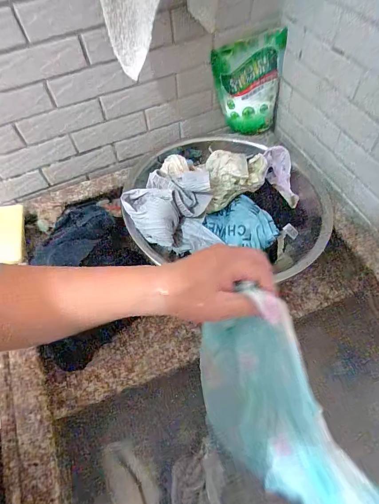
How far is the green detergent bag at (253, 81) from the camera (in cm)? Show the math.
Edge pixels: (249, 36), (249, 135)
Real size: about 20.3 cm
Apparent size = 135 - 36 = 99 px
Focal length: about 310 px
Depth = focal length * real size / apparent size = 310 * 20.3 / 99 = 63.6 cm
